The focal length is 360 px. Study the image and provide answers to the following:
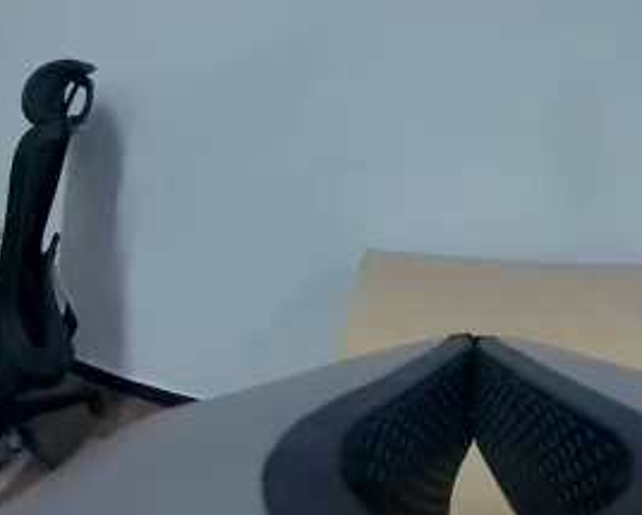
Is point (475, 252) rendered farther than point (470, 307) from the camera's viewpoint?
Yes

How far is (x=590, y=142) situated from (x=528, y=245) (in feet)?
1.138

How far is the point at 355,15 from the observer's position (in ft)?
2.634

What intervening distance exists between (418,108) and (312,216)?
0.405m

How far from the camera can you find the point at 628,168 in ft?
2.442

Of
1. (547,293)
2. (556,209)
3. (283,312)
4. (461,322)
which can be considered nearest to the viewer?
(461,322)

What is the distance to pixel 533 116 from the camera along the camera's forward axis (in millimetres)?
771

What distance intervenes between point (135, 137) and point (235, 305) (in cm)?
56.9

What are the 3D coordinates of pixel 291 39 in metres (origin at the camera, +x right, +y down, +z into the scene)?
(-0.111, -0.551, 0.865)

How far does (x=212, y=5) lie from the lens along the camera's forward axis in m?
0.885

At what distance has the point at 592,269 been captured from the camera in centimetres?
79.7

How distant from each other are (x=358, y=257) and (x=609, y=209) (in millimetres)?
743

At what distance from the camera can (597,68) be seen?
0.673 meters

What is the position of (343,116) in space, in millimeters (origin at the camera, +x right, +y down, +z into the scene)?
(44, -359, 900)

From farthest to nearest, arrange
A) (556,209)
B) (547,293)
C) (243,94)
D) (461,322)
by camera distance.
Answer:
(243,94), (556,209), (547,293), (461,322)

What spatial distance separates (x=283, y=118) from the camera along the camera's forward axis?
3.087 ft

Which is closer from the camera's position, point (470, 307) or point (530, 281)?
point (470, 307)

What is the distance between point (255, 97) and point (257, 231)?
364 millimetres

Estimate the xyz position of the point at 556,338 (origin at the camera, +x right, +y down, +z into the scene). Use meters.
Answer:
(0.378, 0.158, 0.528)

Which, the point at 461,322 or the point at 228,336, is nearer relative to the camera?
the point at 461,322

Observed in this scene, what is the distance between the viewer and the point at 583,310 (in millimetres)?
606

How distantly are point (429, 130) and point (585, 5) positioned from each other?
572mm

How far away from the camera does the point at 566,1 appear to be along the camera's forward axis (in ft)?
2.078
